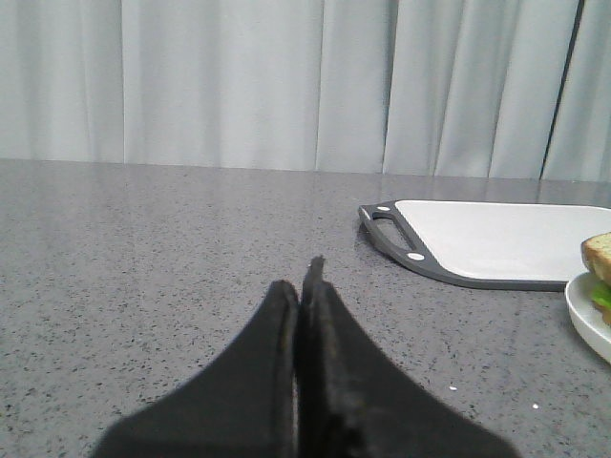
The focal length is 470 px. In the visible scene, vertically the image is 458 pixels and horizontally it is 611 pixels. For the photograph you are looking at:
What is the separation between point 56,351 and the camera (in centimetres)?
28.5

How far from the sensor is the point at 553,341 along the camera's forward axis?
0.321 metres

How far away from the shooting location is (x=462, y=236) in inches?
19.59

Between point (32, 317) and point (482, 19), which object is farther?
point (482, 19)

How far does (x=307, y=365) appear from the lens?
9.6cm

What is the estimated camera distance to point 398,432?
5.8 centimetres

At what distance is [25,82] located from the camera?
2.339 feet

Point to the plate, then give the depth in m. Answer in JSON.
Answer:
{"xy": [583, 309], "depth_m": 0.343}

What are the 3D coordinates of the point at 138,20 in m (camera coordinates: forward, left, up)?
(0.690, 0.245, 0.274)

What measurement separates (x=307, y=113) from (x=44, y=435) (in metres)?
0.604

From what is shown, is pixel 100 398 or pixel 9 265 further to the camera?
pixel 9 265

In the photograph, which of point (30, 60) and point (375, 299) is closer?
point (375, 299)

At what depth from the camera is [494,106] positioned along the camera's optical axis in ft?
2.577

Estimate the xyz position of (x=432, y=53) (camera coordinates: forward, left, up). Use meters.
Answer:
(0.739, -0.199, 0.242)

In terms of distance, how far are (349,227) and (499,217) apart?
0.192 meters

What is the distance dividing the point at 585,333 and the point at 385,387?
299mm

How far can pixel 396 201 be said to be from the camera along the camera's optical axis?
2.012 ft
